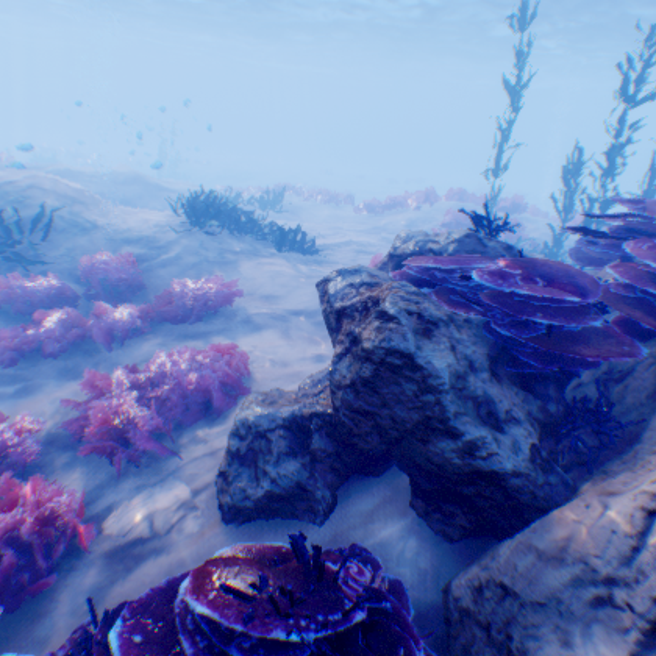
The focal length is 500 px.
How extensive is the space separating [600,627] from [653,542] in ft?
1.75

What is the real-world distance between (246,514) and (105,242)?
27.5 feet

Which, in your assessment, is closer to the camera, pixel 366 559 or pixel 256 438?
pixel 366 559

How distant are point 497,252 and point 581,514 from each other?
12.6 ft

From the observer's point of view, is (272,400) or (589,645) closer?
(589,645)

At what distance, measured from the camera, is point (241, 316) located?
935 centimetres

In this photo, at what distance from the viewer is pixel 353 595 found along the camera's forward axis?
9.51 ft

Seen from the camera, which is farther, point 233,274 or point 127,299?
point 233,274

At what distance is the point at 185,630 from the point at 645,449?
10.3 feet

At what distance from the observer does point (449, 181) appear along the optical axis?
55997 millimetres

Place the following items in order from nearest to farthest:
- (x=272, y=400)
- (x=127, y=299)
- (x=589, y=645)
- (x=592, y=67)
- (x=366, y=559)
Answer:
(x=589, y=645)
(x=366, y=559)
(x=272, y=400)
(x=127, y=299)
(x=592, y=67)

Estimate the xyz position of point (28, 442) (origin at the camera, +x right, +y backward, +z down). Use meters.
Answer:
(-3.56, -6.09, 1.32)

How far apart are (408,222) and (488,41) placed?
2880cm

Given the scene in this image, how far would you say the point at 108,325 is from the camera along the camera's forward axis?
8.25 metres

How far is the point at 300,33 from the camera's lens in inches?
1712

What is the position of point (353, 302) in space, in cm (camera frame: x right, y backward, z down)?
(23, -451, -26)

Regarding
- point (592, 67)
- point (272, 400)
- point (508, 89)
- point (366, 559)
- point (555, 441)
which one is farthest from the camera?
point (592, 67)

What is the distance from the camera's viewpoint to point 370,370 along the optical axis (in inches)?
155

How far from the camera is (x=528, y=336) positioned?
4244 millimetres

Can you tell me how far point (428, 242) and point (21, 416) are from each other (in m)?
5.57

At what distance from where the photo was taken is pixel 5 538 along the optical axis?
4.58 meters

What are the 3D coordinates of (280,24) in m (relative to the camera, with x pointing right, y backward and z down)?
(-4.06, -39.94, -25.95)

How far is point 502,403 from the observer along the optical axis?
393 centimetres
